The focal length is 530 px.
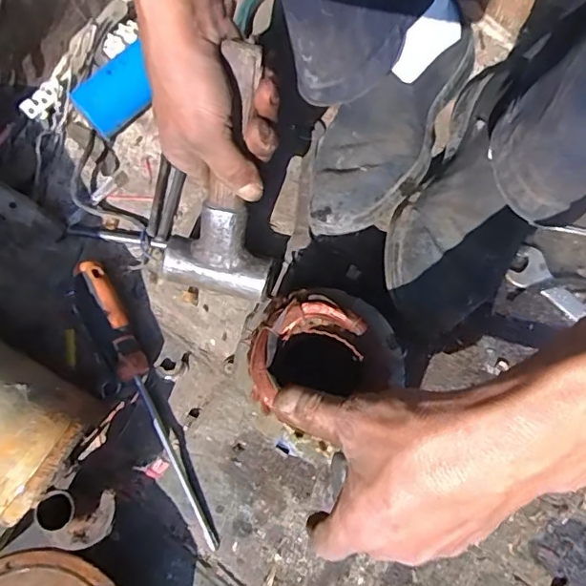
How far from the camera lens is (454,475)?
8.92 inches

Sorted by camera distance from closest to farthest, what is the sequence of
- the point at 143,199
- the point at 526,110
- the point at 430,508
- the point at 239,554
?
the point at 430,508 → the point at 526,110 → the point at 239,554 → the point at 143,199

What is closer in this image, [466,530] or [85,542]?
[466,530]

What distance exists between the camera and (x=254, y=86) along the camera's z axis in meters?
0.35

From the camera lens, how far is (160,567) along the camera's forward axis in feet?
1.34

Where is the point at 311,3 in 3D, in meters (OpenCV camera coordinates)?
(0.010, -0.160, 0.294)

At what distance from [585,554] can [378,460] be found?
10.02 inches

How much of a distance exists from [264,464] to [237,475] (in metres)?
0.02

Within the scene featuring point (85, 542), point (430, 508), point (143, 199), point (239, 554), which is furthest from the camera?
point (143, 199)

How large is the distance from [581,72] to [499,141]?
9.0 cm

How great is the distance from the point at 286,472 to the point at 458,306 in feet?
0.61

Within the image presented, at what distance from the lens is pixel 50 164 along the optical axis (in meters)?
0.52

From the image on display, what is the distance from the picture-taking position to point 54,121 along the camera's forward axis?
20.44 inches

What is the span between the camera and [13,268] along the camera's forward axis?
49.2cm

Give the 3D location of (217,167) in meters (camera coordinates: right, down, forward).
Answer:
(-0.051, -0.084, 0.359)

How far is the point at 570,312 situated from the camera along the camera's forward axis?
0.44 metres

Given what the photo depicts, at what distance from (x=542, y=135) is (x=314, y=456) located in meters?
0.24

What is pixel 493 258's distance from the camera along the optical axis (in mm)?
411

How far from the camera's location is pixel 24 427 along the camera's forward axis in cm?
34.5

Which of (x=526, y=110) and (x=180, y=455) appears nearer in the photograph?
(x=526, y=110)

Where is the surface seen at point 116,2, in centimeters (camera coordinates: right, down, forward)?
(-18.1, -29.8, 54.7)

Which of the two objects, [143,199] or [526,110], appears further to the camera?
[143,199]

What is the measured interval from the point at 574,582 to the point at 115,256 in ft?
1.48
